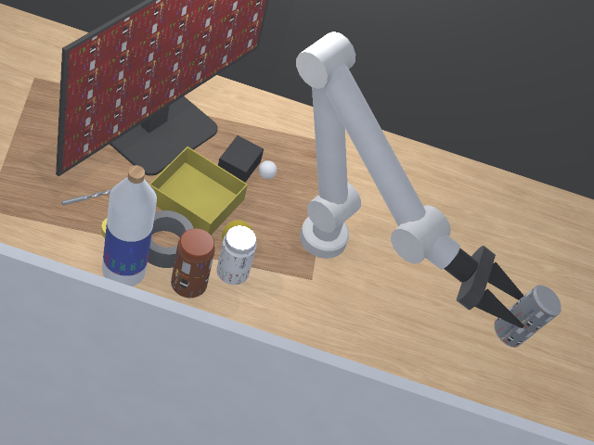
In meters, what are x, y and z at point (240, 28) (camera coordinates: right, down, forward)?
(-0.121, -0.419, 2.798)

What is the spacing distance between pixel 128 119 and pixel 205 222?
0.884 ft

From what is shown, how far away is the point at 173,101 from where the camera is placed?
9.121 feet

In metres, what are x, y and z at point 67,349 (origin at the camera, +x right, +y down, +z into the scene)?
(-0.384, 0.213, 2.172)

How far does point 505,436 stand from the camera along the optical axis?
2.012 metres

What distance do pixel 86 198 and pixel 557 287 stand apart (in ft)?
3.317

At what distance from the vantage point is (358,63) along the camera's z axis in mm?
3032

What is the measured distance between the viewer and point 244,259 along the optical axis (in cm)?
255.1

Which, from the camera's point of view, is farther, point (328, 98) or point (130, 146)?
point (130, 146)

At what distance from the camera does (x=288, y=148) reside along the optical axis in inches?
112.99

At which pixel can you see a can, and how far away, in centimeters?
(529, 315), 238.2 centimeters

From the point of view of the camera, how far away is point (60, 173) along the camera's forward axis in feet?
8.566

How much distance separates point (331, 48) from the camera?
7.799 feet

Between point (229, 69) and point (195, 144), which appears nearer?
point (195, 144)

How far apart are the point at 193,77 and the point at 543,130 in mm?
842

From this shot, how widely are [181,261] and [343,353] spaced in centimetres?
37.3

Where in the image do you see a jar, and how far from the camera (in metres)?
(193, 263), 2.488 metres

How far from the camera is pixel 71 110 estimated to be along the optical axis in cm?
248.2

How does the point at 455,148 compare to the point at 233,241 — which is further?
the point at 455,148
